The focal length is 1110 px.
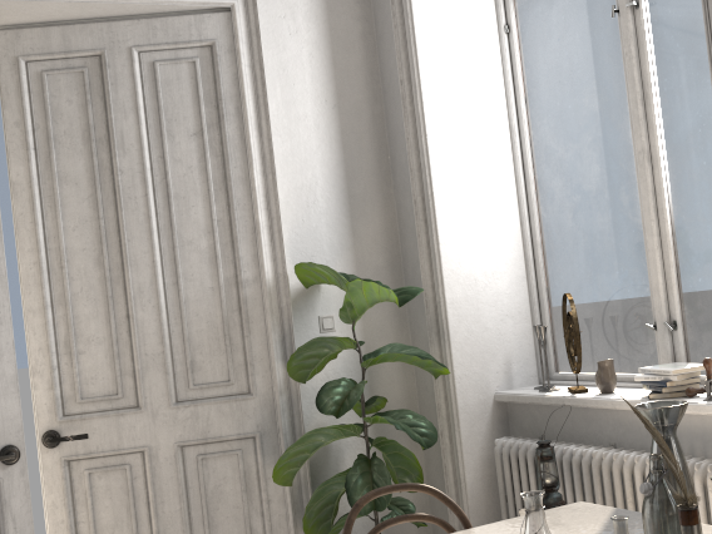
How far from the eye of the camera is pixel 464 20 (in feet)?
16.9

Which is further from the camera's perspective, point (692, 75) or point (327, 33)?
point (327, 33)

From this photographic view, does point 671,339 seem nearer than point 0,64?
Yes

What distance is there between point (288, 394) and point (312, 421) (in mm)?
176

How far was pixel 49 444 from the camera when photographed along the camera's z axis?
4.95 m

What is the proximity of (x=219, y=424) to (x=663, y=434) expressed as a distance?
2992 millimetres

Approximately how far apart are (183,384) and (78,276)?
2.19 feet

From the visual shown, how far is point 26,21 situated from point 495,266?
237cm

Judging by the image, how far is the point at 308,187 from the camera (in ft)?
16.9

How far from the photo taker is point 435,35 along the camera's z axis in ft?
16.7

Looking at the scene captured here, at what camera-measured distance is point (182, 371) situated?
5025 millimetres

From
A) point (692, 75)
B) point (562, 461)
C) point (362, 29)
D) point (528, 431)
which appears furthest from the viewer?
point (362, 29)

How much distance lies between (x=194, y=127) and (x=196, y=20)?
480 millimetres

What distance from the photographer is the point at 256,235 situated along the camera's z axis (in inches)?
198

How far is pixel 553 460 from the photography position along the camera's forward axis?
408 centimetres

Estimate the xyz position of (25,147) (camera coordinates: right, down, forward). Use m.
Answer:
(-1.45, -0.53, 5.00)

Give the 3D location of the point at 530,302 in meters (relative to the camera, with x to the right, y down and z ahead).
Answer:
(0.83, 0.17, 5.21)

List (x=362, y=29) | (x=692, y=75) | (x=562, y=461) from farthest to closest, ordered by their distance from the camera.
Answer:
(x=362, y=29) > (x=562, y=461) > (x=692, y=75)

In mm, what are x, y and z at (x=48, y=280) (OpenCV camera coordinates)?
(-1354, 58, 5008)

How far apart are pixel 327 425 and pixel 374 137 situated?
1381mm

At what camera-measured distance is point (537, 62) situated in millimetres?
5073

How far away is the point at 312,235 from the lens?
5150mm
